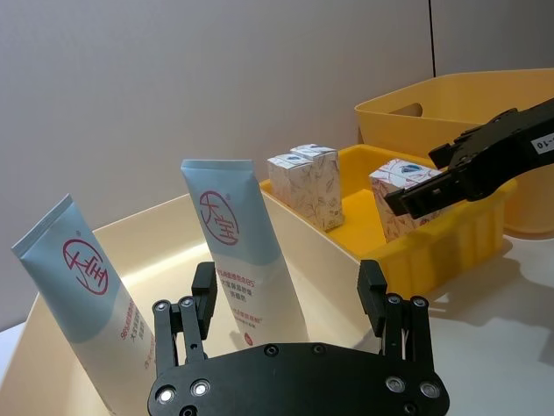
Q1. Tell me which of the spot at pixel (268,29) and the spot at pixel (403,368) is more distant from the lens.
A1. the spot at pixel (268,29)

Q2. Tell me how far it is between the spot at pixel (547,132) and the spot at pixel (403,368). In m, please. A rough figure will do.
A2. roughly 0.16 metres

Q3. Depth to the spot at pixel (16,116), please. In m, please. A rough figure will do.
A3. roughly 0.37 metres

